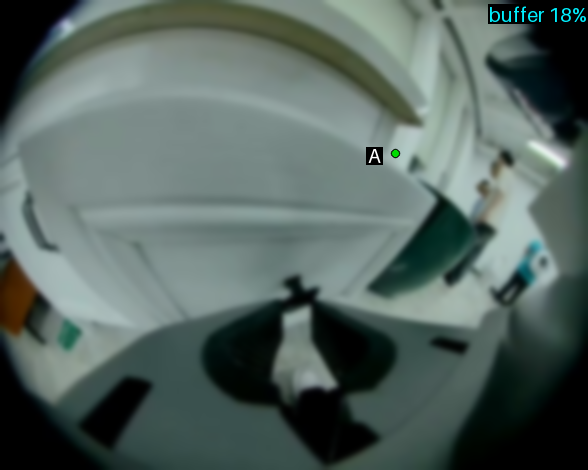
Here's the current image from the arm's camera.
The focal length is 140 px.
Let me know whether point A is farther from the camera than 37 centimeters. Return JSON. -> {"result": true}
